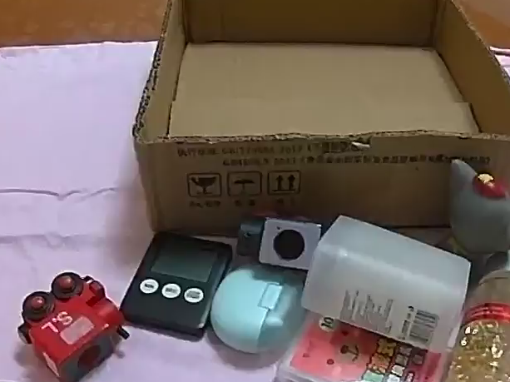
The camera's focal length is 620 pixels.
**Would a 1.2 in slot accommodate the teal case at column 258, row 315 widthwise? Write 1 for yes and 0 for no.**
0

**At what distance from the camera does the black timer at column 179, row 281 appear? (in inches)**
14.5 in

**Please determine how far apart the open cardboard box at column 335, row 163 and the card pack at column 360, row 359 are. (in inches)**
4.5 in

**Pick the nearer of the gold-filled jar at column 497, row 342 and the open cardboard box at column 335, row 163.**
the gold-filled jar

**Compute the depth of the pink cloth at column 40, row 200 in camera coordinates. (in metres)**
0.431 m

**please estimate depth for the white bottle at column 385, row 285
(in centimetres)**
31.3 cm

